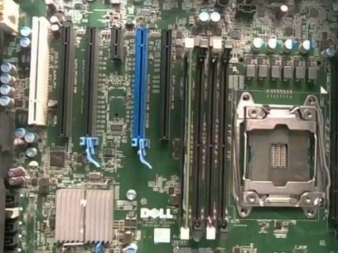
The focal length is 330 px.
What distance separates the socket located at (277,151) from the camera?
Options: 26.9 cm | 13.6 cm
26.9 cm
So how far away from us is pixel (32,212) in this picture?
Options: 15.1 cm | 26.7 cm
26.7 cm
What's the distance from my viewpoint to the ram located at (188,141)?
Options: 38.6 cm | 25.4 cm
25.4 cm
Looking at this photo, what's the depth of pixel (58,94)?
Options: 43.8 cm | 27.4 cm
27.4 cm
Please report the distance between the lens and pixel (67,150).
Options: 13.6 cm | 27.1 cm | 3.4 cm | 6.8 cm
27.1 cm
